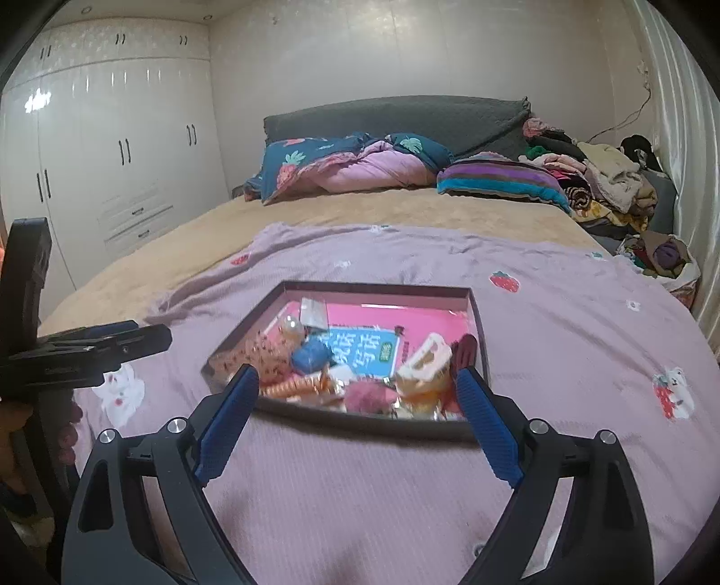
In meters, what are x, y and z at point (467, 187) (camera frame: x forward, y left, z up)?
(1.055, -0.471, 0.464)

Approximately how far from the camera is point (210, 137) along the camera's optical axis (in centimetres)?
222.8

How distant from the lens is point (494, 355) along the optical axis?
0.302 metres

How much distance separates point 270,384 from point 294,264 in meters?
0.330

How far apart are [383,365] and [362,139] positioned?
53.62 inches

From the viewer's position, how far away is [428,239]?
0.627 metres

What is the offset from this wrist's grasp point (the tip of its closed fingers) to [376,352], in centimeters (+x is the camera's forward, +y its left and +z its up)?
(20.4, -2.2, -3.3)

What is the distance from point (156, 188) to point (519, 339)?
2651 millimetres

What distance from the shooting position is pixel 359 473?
202 millimetres

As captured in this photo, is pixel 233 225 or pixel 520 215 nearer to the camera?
pixel 520 215

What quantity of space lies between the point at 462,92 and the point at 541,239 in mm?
1721

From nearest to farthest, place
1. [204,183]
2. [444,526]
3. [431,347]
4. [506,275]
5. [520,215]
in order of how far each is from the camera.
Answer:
[444,526] → [431,347] → [506,275] → [520,215] → [204,183]

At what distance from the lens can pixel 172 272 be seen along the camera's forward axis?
0.687 m

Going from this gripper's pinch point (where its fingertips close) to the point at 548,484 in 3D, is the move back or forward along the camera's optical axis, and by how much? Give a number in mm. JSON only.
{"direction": "back", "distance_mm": 83}

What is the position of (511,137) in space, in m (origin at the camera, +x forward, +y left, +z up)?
(1.514, -1.099, 1.136)

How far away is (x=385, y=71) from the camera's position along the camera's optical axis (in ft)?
5.440

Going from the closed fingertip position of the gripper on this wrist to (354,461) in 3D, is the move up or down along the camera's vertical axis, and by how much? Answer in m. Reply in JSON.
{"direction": "down", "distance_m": 0.109}

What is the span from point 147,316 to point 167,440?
521 mm

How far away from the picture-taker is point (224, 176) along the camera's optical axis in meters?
2.557

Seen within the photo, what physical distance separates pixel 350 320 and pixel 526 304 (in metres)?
0.277

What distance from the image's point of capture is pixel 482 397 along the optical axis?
91 millimetres

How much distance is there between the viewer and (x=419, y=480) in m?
0.190

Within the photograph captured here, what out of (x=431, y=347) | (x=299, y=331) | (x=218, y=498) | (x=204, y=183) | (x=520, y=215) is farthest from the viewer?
(x=204, y=183)

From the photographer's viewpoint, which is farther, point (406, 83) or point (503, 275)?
point (406, 83)

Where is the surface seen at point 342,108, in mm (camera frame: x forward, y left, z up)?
(1833, 124, 1491)

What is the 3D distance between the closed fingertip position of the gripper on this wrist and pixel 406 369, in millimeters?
128
